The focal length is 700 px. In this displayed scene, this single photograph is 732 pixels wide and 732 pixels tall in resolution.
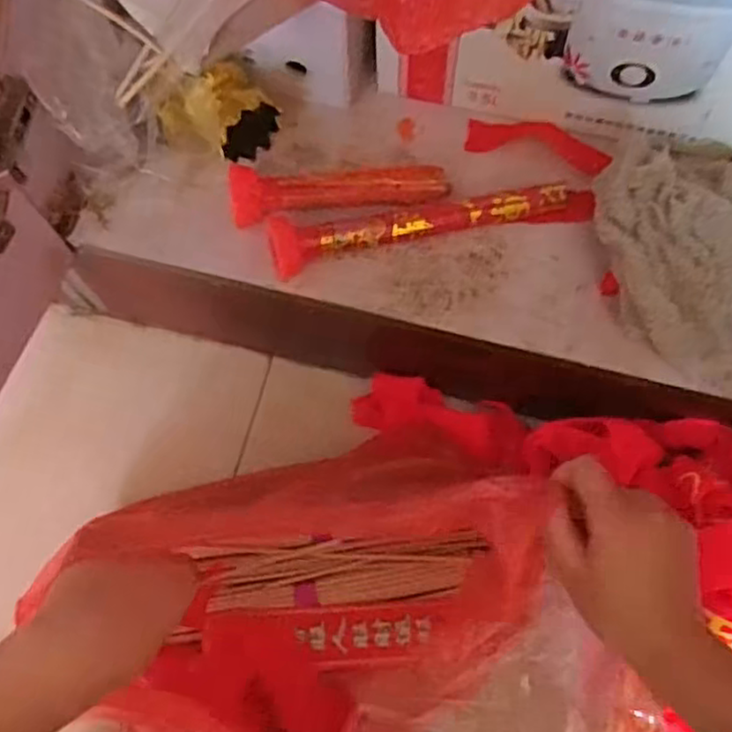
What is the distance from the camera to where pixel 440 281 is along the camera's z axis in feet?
1.54

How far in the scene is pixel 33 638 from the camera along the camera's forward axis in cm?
32.1

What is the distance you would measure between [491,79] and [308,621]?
0.40m

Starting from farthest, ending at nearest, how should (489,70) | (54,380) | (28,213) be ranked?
1. (54,380)
2. (489,70)
3. (28,213)

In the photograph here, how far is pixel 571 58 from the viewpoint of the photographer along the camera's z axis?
0.45m

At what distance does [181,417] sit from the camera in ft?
1.93

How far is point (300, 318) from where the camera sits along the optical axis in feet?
1.95

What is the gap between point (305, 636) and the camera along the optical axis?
49.9 cm

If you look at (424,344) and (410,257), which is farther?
(424,344)

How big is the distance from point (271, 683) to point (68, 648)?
19.4cm

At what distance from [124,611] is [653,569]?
271mm

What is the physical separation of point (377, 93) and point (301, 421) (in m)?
0.27

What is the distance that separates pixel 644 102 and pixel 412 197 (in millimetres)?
166

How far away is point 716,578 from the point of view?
44.7 cm

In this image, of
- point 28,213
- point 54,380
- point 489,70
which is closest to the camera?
point 28,213

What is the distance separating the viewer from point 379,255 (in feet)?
1.56

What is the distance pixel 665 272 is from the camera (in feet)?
1.43

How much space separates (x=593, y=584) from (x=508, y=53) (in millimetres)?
335

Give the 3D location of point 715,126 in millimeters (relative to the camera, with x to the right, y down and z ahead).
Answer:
(236, -161, 472)

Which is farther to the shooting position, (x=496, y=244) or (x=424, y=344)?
(x=424, y=344)

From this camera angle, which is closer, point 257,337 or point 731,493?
point 731,493

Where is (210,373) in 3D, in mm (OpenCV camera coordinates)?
(-133, 6, 596)

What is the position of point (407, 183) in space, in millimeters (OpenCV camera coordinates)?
(28, -123, 472)
